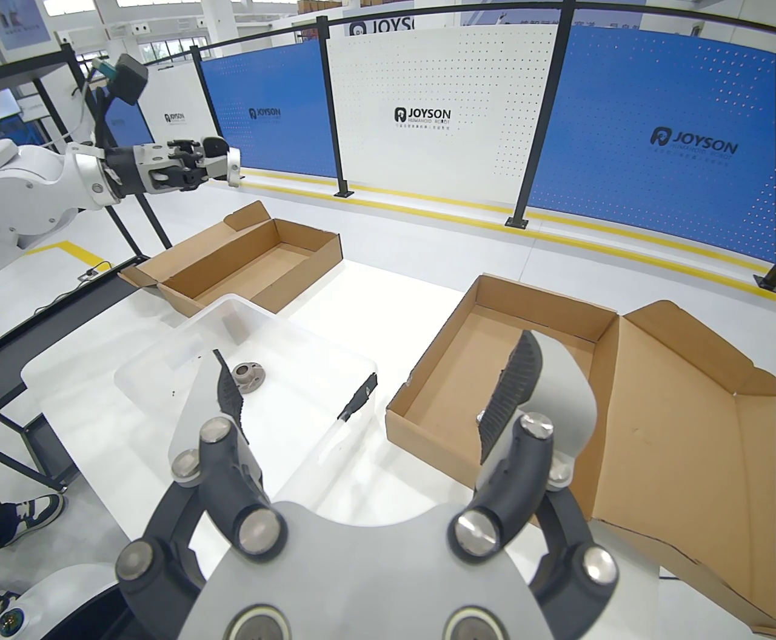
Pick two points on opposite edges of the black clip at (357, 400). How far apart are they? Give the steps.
True size ≈ 6.0 cm
Edge pixels: (342, 419), (377, 377)
Size in pixels = √((377 − 342)² + (419 − 377)²) = 55 px
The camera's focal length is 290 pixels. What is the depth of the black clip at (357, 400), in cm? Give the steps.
Distance = focal length × true size / size in pixels = 290 × 6.0 / 55 = 31.6 cm
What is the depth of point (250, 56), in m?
1.97
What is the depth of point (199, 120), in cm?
263.8
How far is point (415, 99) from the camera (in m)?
1.74
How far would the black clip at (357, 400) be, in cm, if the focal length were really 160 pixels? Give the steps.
Distance = focal length × true size / size in pixels = 160 × 6.0 / 55 = 17.5 cm
